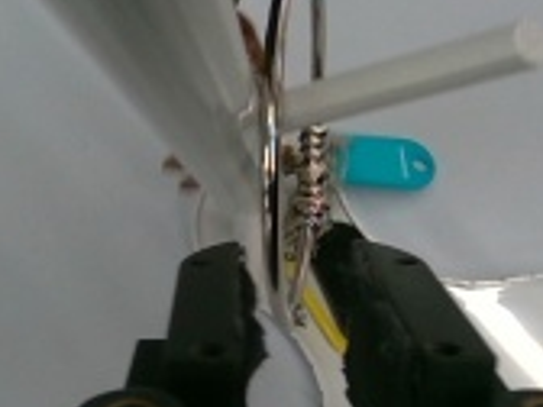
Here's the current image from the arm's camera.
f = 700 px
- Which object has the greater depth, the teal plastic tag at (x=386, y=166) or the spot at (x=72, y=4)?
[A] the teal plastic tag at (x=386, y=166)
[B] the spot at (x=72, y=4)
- [A] the teal plastic tag at (x=386, y=166)
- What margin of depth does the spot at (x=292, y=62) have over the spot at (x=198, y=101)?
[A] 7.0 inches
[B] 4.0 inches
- [A] 7.0 inches
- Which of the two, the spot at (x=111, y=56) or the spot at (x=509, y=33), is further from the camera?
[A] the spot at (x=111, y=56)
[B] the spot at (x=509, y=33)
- [B] the spot at (x=509, y=33)
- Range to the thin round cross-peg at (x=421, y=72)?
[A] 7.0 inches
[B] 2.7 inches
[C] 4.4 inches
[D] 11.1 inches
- [C] 4.4 inches
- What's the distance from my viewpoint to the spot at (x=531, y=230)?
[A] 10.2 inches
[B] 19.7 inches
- [A] 10.2 inches
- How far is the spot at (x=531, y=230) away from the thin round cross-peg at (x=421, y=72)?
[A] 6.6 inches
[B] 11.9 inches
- [A] 6.6 inches
